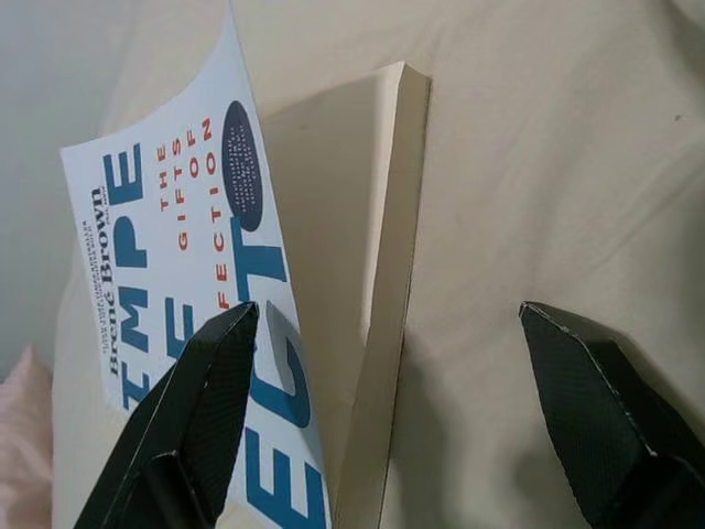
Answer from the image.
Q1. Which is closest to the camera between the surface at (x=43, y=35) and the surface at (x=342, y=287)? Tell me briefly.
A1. The surface at (x=342, y=287), by the look of it.

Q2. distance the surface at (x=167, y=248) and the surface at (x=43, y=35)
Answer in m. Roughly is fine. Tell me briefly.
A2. roughly 0.93 m

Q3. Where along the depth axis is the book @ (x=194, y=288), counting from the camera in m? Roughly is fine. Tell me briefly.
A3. Around 0.16 m.

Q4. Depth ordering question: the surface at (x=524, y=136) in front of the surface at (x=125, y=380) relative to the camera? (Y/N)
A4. Y

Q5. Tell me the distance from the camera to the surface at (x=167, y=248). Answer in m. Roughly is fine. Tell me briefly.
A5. Maybe 0.18 m.

